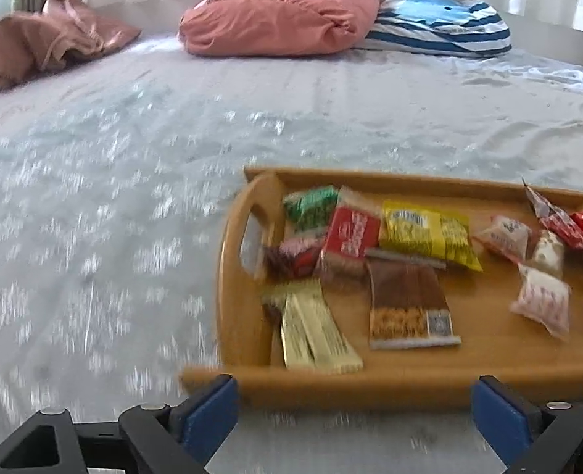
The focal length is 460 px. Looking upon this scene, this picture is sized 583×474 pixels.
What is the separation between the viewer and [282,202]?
0.392 meters

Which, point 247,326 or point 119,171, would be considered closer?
point 247,326

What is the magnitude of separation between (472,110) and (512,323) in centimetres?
54.8

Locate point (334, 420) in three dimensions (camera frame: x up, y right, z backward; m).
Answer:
(-0.092, 0.020, -0.219)

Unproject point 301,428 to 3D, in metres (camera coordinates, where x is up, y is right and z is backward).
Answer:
(-0.094, 0.003, -0.215)

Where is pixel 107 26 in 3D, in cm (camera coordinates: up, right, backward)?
(70.9, -64.1, -135.5)

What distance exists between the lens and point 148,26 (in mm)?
1555

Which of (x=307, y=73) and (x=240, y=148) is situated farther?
(x=307, y=73)

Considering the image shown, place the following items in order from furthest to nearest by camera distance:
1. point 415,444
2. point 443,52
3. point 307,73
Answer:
point 443,52
point 307,73
point 415,444

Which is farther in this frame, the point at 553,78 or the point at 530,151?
the point at 553,78

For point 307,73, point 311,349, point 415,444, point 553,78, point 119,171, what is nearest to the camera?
point 415,444

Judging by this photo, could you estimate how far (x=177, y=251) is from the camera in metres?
0.341

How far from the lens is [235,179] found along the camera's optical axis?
1.450ft

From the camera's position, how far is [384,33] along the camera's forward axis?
1184 millimetres

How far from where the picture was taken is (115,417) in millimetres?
214

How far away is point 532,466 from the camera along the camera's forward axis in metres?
0.064

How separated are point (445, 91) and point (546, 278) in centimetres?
63.8

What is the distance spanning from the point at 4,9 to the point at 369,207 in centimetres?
165.9

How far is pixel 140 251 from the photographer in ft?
1.117

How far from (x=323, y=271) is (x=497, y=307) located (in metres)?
0.120

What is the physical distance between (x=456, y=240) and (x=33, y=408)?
0.302 m

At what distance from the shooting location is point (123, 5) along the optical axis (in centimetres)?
151.8

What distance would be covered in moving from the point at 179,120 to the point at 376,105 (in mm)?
310
